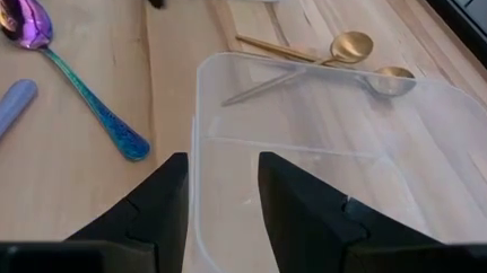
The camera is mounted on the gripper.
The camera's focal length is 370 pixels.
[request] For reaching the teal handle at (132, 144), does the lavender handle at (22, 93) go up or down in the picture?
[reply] down
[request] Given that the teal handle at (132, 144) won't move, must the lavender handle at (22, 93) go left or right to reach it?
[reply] right
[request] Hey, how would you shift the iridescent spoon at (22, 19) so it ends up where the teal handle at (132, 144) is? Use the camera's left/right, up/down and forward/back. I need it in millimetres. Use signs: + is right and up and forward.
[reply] +99, -100, -39
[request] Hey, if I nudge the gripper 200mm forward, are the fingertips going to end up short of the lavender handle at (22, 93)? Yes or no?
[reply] no
